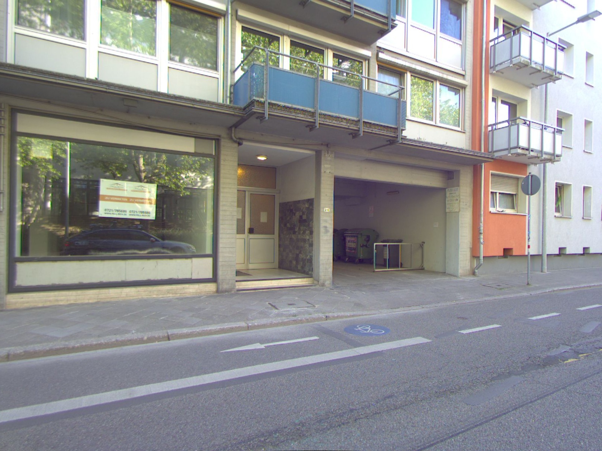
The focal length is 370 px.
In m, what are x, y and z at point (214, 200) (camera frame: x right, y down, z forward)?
(-1.91, -0.53, 8.31)

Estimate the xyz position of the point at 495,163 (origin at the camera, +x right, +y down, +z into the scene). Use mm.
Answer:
(6722, -2069, 12485)

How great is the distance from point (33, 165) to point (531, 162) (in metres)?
16.2

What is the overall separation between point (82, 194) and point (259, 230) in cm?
1272

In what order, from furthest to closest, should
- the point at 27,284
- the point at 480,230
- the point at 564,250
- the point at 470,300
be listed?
the point at 564,250
the point at 480,230
the point at 470,300
the point at 27,284

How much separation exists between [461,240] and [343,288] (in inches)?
209

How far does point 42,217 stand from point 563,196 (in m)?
18.8

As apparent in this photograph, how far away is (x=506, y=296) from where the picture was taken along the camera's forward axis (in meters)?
8.81

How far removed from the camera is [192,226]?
32.5 feet

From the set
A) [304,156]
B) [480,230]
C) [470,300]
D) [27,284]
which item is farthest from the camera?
[480,230]

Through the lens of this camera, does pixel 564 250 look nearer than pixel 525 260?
No

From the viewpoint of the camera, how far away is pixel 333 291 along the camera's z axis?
8581 mm

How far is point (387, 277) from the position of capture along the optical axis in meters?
10.6

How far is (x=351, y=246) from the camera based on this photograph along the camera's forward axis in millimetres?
15555

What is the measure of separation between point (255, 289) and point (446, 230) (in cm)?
711

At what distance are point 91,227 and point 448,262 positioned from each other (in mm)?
17252

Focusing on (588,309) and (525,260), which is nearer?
(588,309)

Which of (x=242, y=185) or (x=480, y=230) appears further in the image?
(x=480, y=230)

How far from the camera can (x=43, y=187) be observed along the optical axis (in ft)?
36.7

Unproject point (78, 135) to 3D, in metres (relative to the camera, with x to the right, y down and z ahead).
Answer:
(-4.14, -1.61, 7.12)

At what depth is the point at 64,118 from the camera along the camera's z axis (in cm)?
704

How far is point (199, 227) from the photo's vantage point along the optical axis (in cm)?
921

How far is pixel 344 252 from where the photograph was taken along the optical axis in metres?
16.0
